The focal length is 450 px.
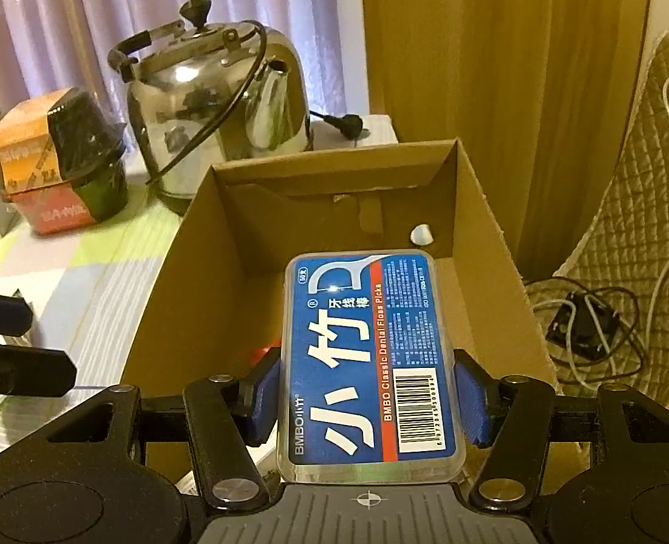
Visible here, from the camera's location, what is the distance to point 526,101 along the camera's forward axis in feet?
2.241

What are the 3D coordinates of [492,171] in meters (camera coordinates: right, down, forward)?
(0.287, -0.183, 0.780)

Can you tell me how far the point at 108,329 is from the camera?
0.424 metres

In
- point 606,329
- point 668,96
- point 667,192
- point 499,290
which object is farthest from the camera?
point 606,329

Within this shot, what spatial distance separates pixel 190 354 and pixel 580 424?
26.9 cm

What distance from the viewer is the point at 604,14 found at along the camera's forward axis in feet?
1.851

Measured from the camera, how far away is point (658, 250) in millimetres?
578

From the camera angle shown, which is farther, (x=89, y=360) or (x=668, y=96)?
(x=668, y=96)

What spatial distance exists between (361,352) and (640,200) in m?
0.708

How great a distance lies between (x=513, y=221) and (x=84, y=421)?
0.905 m

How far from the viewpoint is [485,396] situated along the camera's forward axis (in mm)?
97

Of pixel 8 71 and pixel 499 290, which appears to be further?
pixel 8 71

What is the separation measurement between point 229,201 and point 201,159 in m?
0.117

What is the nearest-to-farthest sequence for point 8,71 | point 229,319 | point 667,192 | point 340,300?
1. point 340,300
2. point 229,319
3. point 667,192
4. point 8,71

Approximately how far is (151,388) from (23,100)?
171.2cm

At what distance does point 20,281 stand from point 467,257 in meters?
0.546

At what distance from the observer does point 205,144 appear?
46.0 centimetres

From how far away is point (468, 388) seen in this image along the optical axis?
10.8 centimetres

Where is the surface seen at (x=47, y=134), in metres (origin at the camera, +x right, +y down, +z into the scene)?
(-0.350, -0.158, 0.447)

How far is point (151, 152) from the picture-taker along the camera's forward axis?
504mm

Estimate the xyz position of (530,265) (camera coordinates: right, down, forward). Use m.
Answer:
(0.442, -0.012, 0.960)

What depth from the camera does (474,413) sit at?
0.332ft

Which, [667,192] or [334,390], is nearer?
[334,390]
